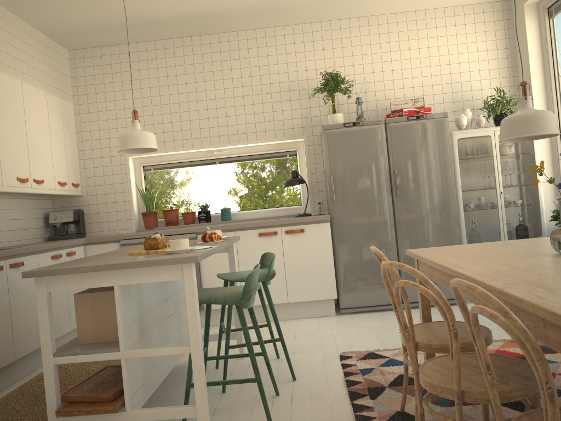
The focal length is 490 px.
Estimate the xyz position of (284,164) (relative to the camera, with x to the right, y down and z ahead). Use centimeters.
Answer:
(4, -45, 517)

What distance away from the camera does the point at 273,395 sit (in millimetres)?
2709

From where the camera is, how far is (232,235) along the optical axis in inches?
176

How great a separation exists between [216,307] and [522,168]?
3.08 m

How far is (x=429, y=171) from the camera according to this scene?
4.41m

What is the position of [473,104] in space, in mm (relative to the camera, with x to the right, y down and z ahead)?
(1949, -1028, 4903)

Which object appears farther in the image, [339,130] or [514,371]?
[339,130]

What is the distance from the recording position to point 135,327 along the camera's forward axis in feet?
7.76

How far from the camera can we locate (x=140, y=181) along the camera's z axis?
17.1ft

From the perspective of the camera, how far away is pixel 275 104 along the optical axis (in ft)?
16.4

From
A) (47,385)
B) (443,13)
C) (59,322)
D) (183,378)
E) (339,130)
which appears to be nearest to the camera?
(47,385)

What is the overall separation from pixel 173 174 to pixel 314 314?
2.12 metres

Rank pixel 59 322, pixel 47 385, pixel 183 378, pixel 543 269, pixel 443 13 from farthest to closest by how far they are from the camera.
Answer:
pixel 443 13 → pixel 59 322 → pixel 183 378 → pixel 47 385 → pixel 543 269

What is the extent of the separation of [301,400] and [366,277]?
6.56 ft

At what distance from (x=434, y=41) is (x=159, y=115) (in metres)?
2.91

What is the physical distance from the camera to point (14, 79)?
4043 mm

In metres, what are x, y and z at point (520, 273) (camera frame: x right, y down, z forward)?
(0.75, 0.21, 1.52)

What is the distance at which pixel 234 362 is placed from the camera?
339cm

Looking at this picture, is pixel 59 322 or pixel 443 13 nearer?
pixel 59 322

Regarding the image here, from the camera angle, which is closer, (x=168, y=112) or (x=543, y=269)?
(x=543, y=269)

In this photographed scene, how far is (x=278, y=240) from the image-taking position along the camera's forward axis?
4.44m

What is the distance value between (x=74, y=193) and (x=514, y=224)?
14.0 feet

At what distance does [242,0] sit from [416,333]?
131 inches
